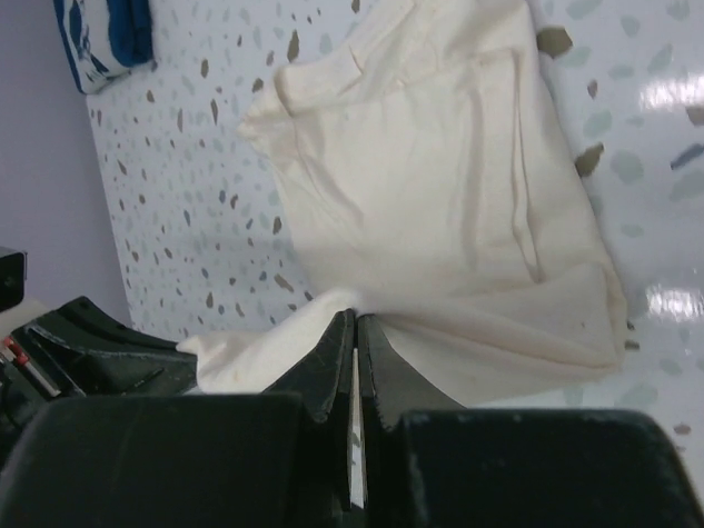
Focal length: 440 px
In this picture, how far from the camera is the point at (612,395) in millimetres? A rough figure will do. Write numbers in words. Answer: two hundred sixty-three millimetres
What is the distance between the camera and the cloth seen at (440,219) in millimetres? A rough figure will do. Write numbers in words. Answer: three hundred nine millimetres
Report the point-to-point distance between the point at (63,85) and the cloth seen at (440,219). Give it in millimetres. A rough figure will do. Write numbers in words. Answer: six hundred seventy-four millimetres
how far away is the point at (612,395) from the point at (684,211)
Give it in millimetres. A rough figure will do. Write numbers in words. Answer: one hundred seventeen millimetres
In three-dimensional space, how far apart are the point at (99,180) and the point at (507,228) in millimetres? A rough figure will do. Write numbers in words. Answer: six hundred ninety-two millimetres
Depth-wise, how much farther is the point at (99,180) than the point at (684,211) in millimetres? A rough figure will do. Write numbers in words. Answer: five hundred three millimetres
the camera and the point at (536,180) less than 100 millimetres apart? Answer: no
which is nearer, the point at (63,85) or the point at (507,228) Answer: the point at (507,228)
